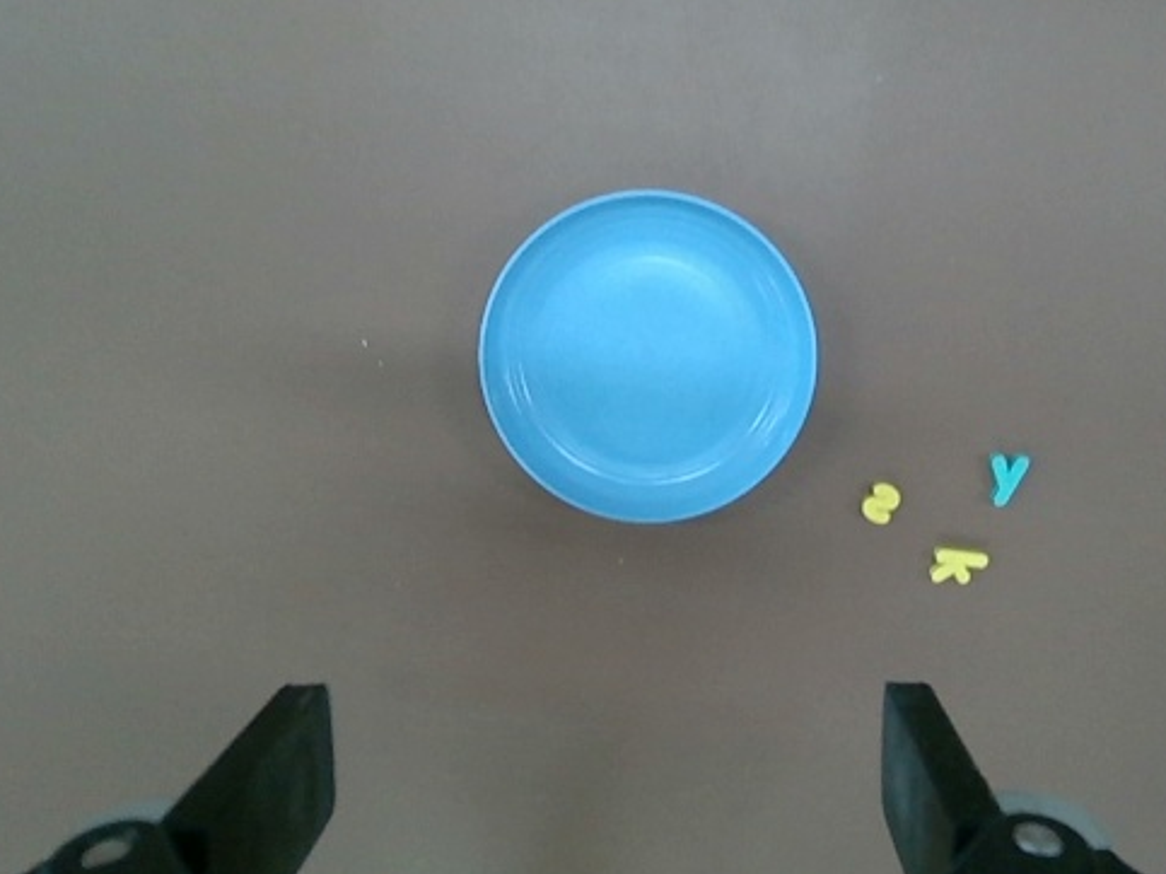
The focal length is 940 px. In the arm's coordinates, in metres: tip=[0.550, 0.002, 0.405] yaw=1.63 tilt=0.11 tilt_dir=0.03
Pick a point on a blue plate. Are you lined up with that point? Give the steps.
Blue plate: at (648, 339)
Spot straight below the gripper: (653, 321)
Gap right in the picture: about -0.004 m
Gap up in the picture: about -0.010 m
Picture right, in the arm's axes = (cos(yaw), sin(yaw)) = (cos(1.63), sin(1.63)) = (-0.059, 0.998)
Picture up, in the arm's axes = (-sin(yaw), cos(yaw)) = (-0.998, -0.059)
Move = gap right * picture right + gap up * picture up = -0.004 * (-0.059, 0.998) + (-0.010) * (-0.998, -0.059) = (0.010, -0.003) m
New position = tip + move = (0.550, 0.002) + (0.010, -0.003) = (0.560, -0.001) m
Distance to move = sqrt(0.010^2 + (-0.003)^2) = 0.010 m
Lined up (within 0.02 m)? 0.010 < 0.02, so yes
